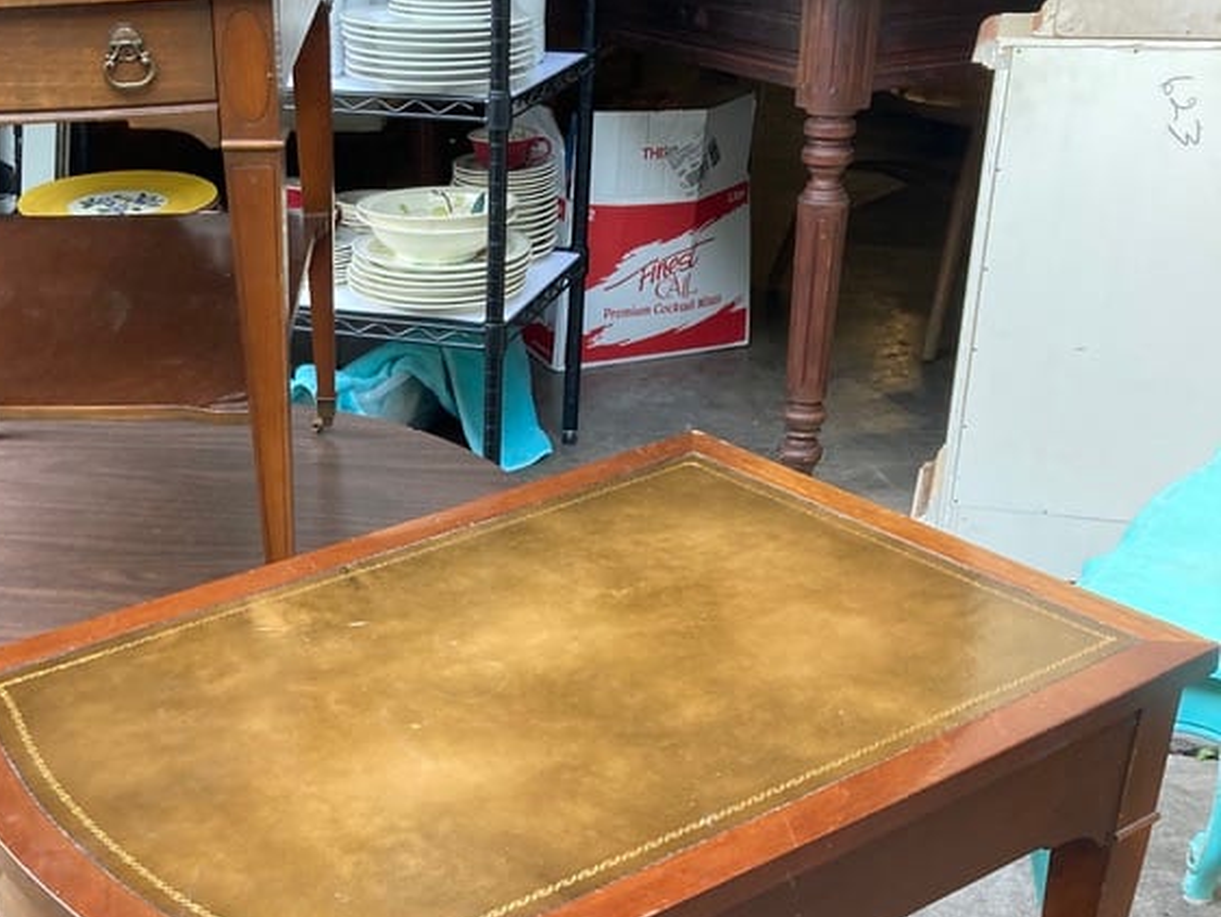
Question: Give your best guess for how wide the cardboard box @ (670, 231) is. I need it in metres.
Answer: Best guess: 0.28 m.

Question: Identify the larger of the yellow ceramic dish @ (120, 194) and the cardboard box @ (670, 231).
Answer: In real life, the cardboard box.

Question: Which is closer: the cardboard box @ (670, 231), the cream colored bowl @ (426, 222)?
Answer: The cream colored bowl is closer to the camera.

Question: How long is the cream colored bowl @ (426, 222) at its longest point, in metres?
Answer: Estimated 0.20 m.

